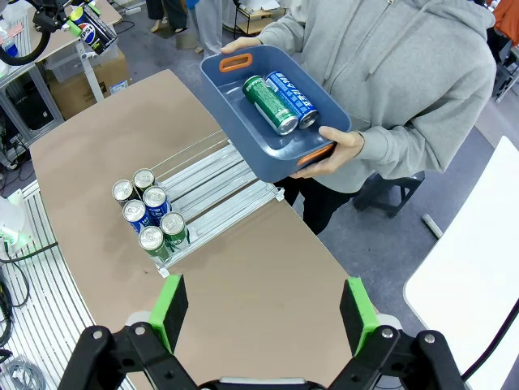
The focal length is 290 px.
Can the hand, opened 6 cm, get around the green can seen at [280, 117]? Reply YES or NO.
YES.
